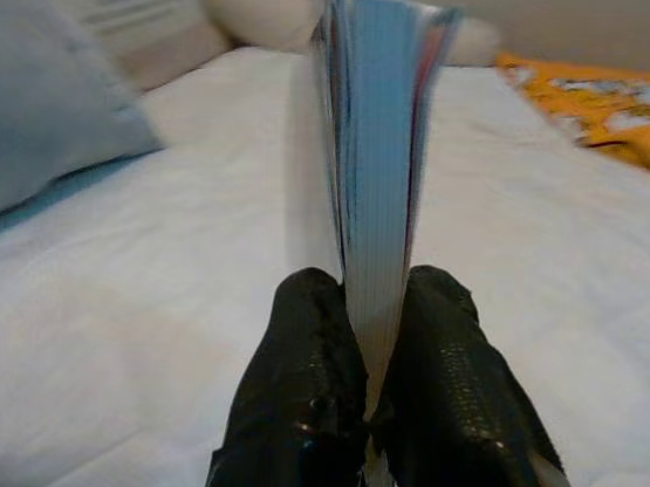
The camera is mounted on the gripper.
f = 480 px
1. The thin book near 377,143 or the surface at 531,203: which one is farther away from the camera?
surface at 531,203
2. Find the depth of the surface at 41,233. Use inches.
18.2
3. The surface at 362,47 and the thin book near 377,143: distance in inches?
0.6
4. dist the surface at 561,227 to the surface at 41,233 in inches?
22.1
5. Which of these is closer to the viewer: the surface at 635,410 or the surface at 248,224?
surface at 635,410
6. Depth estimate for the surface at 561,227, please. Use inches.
22.2
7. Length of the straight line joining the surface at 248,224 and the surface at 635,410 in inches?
14.8
